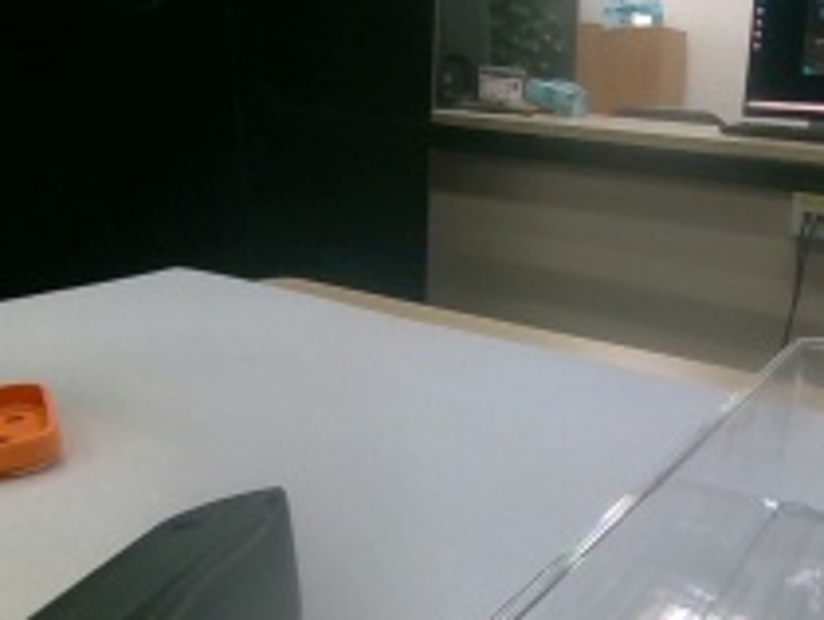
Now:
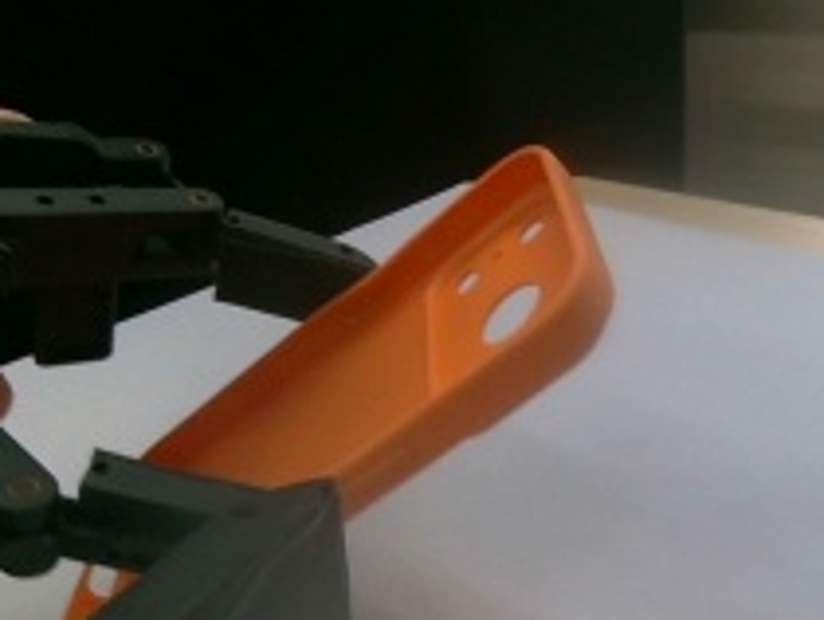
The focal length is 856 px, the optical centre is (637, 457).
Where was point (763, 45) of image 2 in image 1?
[504, 209]
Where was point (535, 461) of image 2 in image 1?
[182, 453]
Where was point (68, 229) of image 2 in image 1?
out of view
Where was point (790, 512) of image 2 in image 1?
[396, 487]
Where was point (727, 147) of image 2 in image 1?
[472, 295]
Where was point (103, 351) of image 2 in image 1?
out of view
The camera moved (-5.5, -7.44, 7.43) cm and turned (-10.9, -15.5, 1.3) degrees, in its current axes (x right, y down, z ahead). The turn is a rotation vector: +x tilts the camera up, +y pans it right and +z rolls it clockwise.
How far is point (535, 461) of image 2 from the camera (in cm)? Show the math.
Match in image 1: (182, 453)
Lens distortion: small
Without the rotation = (182, 453) rotated by (10.9, 15.5, -1.3) degrees = (441, 303)
Disparity in y = 303 - 461 = -158 px
Pixels from centre = 303 - 457 = -154 px
Depth = (focal length * move down - pixels from centre * move ahead) / disparity = (856 * (-7.44) - (-154) * 7.43) / (-158) = (-6368.64 - (-1144.22)) / (-158) = -5224.42 / (-158) = 33.1 cm
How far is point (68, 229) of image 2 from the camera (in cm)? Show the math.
Match in image 1: out of view, so can't triangulate
Estimated depth ~ 19.0 cm
